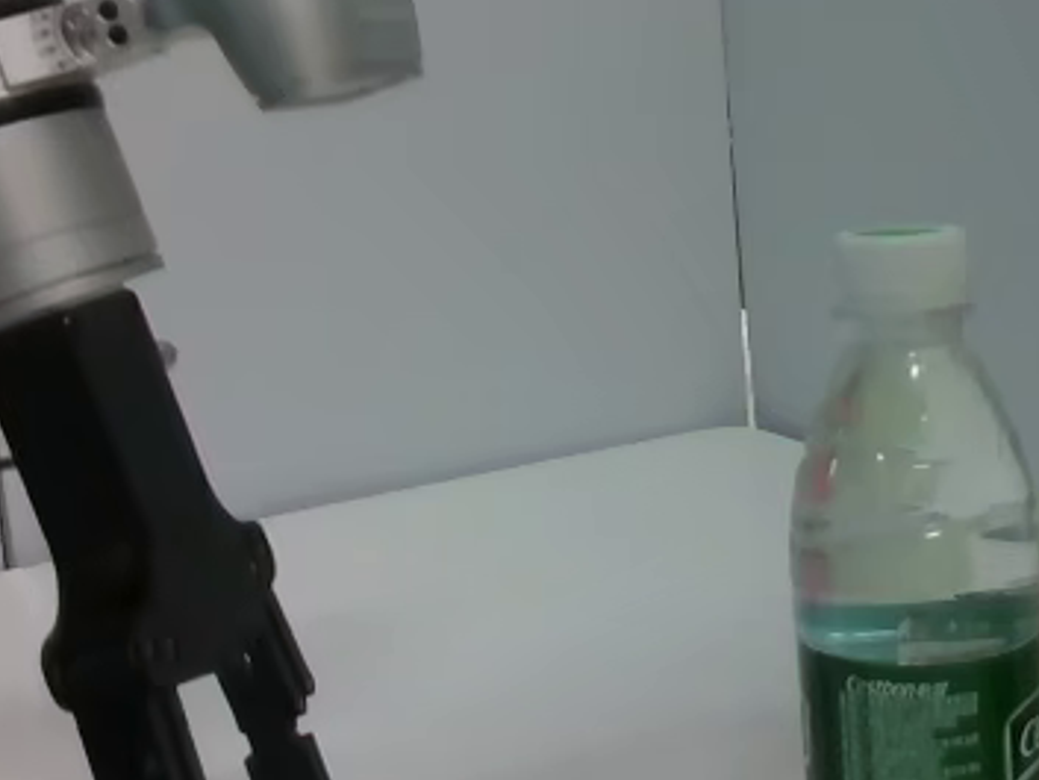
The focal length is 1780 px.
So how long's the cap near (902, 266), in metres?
I make the cap near (902, 266) about 0.028 metres.
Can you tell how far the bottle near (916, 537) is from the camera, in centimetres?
Approximately 40.2 centimetres.
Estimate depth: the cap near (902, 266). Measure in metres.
Approximately 0.400 metres.
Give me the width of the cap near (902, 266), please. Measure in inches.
Best guess: 0.8 inches.
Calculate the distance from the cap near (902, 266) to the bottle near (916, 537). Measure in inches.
The distance is about 2.4 inches.
